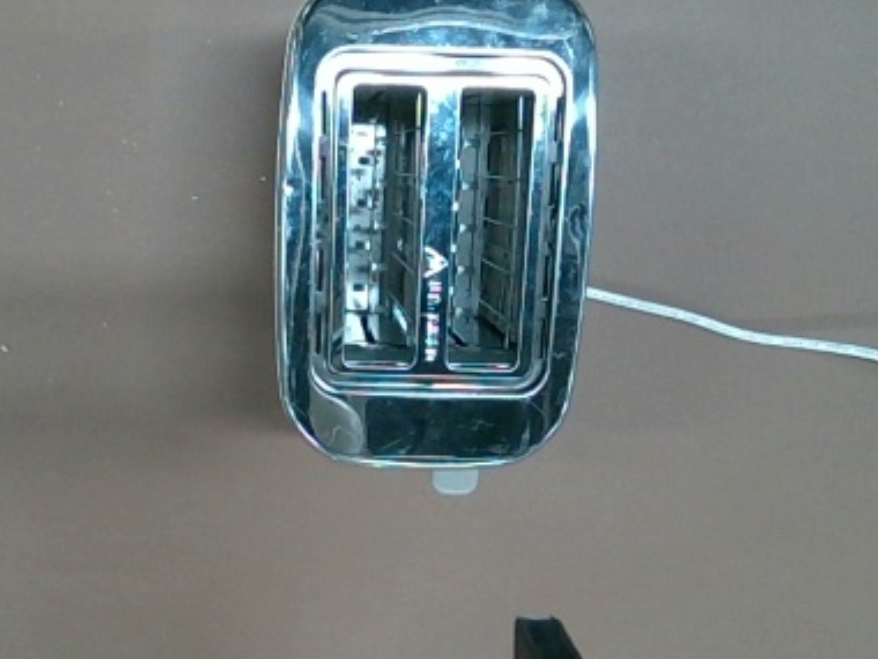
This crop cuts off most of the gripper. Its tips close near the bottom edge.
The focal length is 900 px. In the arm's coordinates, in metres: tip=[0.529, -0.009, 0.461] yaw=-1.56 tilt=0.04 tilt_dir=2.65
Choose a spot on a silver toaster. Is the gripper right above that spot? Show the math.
Silver toaster: pixel (440, 82)
Where the gripper would land: (295, 341)
Gap right in the image ≈ 0.071 m
Gap up in the image ≈ 0.126 m
Image right, in the arm's axes = (cos(yaw), sin(yaw)) = (cos(-1.56), sin(-1.56)) = (0.011, -1.000)
Image up, in the arm's axes = (-sin(yaw), cos(yaw)) = (1.000, 0.011)
Move = gap right * image right + gap up * image up = 0.071 * (0.011, -1.000) + 0.126 * (1.000, 0.011) = (0.127, -0.070) m
New position = tip + move = (0.529, -0.009) + (0.127, -0.070) = (0.656, -0.079) m
Distance to move = sqrt(0.127^2 + (-0.070)^2) = 0.145 m
Lined up (within 0.02 m)? 0.145 >= 0.02, so no
